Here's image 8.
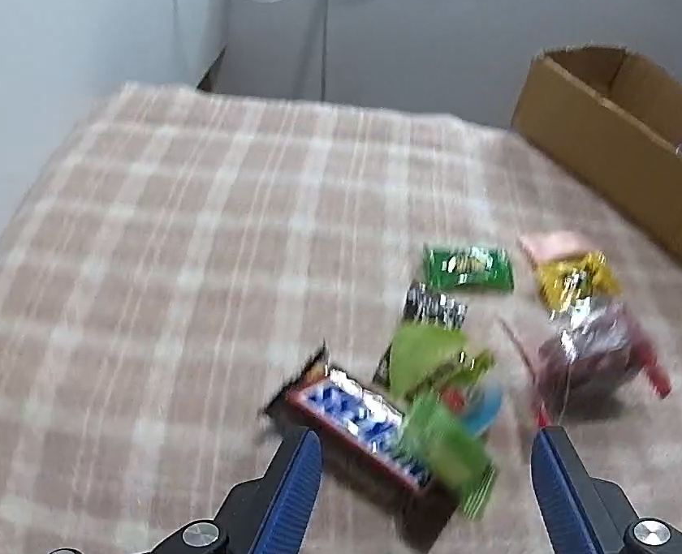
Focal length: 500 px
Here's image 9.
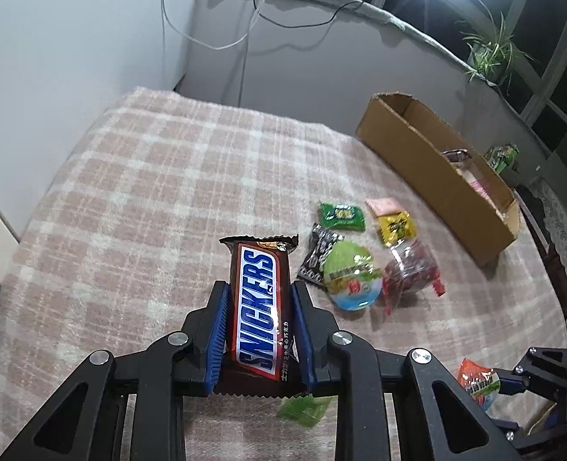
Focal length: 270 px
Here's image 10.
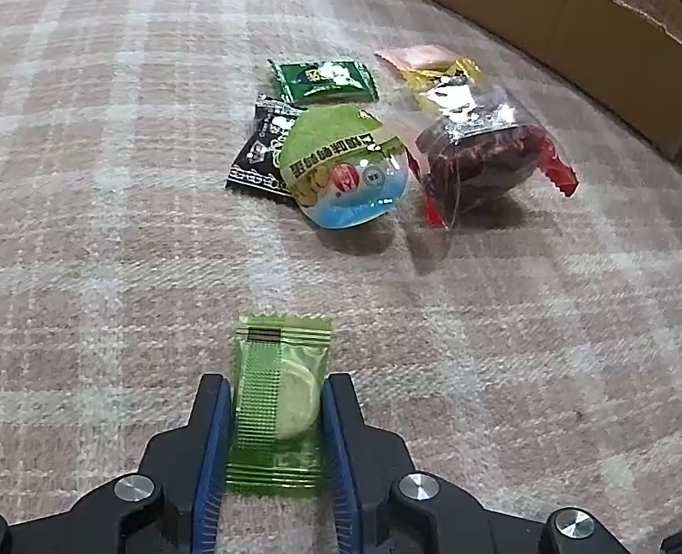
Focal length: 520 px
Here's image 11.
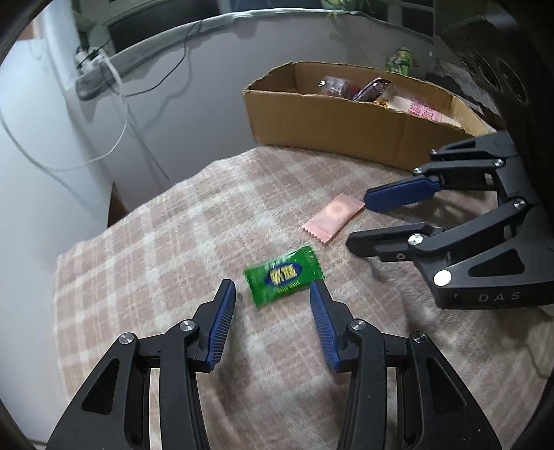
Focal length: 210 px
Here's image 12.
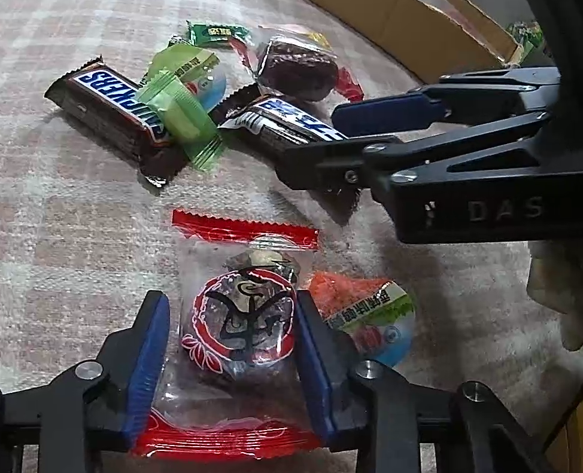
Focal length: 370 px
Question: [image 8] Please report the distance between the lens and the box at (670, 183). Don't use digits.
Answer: Twenty-five centimetres

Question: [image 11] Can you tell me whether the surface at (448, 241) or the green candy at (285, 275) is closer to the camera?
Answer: The surface at (448, 241)

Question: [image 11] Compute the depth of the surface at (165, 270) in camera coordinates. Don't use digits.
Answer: Fourteen centimetres

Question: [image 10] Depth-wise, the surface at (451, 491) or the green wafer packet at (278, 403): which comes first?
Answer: The surface at (451, 491)

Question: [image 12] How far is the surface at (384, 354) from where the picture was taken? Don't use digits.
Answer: Twelve centimetres

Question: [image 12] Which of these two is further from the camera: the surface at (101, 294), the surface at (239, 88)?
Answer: The surface at (239, 88)

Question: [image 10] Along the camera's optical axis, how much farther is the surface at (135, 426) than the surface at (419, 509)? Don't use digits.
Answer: Four centimetres

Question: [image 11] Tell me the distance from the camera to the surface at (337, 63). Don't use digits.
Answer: Fifty-four centimetres

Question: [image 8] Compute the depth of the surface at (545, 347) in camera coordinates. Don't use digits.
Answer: Nineteen centimetres

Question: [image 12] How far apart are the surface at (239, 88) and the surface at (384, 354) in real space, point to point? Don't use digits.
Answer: Fifteen centimetres

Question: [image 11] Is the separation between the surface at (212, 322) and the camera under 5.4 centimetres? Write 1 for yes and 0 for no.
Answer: 0

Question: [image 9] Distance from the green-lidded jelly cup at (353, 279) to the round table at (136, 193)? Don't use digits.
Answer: Seventeen centimetres

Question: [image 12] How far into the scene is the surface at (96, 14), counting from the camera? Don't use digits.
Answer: Nineteen centimetres

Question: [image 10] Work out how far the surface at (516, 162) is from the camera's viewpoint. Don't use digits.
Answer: Seventeen centimetres

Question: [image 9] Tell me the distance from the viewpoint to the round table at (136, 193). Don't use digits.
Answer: Eighteen centimetres

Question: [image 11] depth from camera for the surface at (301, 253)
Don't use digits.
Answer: Thirteen centimetres

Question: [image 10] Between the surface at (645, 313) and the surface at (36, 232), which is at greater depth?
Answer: The surface at (645, 313)

